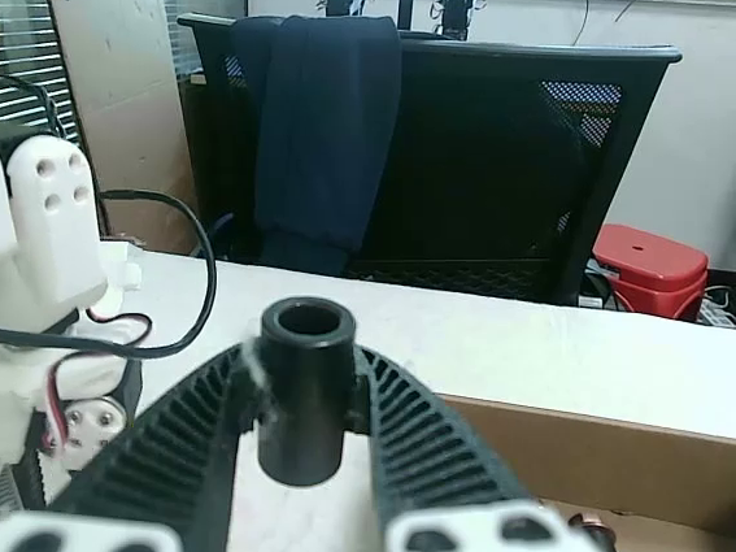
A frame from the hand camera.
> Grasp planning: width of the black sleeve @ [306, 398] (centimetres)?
Approximately 2.0 centimetres.
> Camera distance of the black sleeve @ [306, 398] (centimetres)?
It's about 11.9 centimetres away.
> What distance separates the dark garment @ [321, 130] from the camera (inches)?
Around 24.1 inches.
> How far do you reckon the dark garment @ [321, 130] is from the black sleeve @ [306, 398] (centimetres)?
About 51.9 centimetres, straight-line.
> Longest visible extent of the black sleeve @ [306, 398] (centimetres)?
Roughly 4.1 centimetres.
